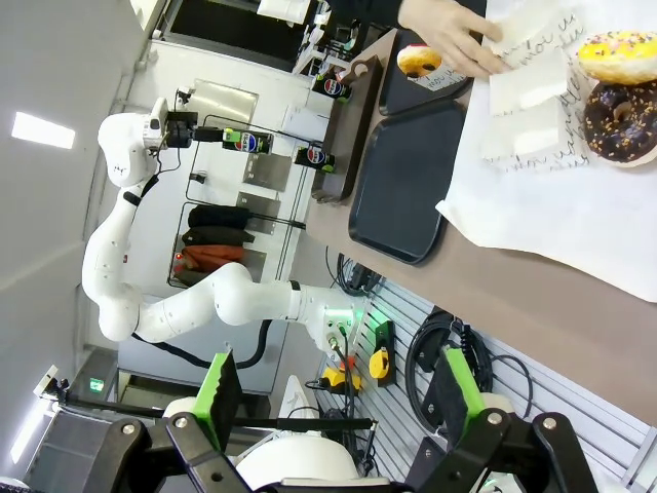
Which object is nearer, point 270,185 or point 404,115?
point 404,115

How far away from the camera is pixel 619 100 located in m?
0.211

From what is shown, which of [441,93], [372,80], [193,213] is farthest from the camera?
[193,213]

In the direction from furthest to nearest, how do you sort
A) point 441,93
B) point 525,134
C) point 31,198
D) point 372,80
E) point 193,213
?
point 193,213 > point 31,198 > point 372,80 > point 441,93 > point 525,134

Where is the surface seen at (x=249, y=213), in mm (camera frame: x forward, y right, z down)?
(3861, -766, -473)

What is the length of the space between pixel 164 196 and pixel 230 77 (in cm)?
145.4

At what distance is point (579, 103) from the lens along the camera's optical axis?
0.859 ft

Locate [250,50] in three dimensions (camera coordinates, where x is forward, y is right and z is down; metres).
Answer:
(3.639, -0.791, -2.277)

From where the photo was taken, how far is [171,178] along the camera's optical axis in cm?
369.1

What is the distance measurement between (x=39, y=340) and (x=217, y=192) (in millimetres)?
2296

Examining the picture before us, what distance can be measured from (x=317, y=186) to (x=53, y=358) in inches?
127.75

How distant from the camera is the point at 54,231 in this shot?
2619 mm

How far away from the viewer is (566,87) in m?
0.255

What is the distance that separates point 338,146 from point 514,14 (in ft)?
1.903

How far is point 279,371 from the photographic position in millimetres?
3816

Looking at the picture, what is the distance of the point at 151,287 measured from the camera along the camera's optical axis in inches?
152.05

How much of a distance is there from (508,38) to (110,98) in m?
3.840

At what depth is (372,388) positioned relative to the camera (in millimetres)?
814

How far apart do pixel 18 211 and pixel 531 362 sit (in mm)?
2943

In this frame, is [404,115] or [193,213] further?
[193,213]

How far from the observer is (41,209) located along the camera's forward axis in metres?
2.341

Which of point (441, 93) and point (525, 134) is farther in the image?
point (441, 93)

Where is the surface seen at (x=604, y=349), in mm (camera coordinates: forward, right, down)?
(229, 220, 72)
